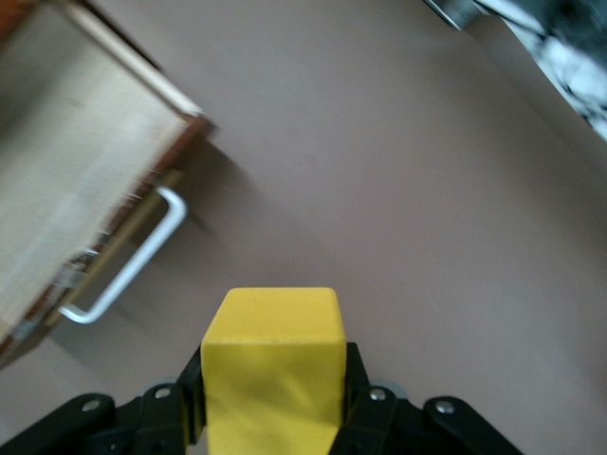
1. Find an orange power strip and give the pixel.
I can't see the orange power strip here.
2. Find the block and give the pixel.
(273, 364)
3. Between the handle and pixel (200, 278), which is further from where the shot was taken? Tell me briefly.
Pixel (200, 278).
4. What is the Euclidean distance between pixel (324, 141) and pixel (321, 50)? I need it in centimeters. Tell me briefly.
Estimated: 12.5 cm.
